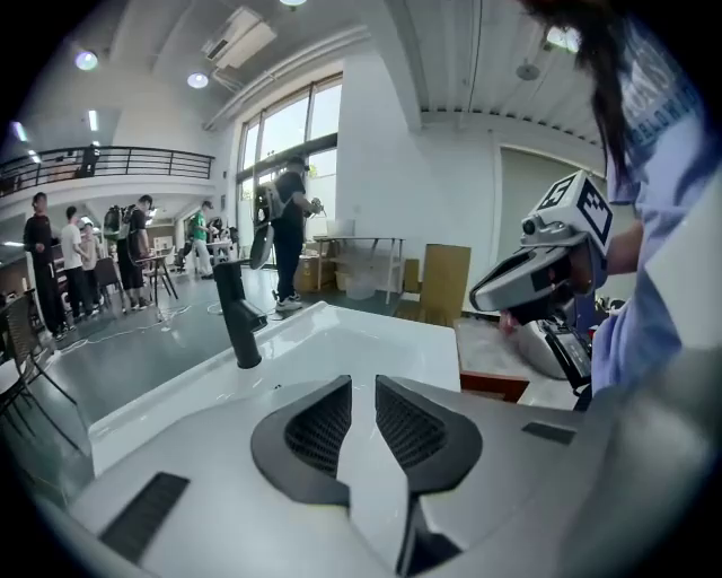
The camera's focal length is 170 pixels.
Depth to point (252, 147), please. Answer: 313 cm
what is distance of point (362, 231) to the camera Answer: 251 cm
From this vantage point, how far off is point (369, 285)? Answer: 223 cm
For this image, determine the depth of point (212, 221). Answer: 323 cm
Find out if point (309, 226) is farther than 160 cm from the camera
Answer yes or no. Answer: yes
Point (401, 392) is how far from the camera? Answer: 8 cm
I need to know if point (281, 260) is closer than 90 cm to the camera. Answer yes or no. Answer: no
